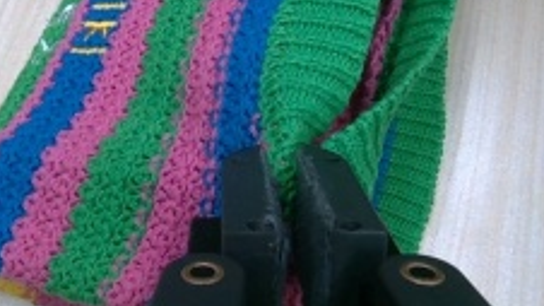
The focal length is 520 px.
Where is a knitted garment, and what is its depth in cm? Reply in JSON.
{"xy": [246, 32], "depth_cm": 11.9}
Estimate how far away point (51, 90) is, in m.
0.134
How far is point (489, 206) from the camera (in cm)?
16.5
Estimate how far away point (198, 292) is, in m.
0.067
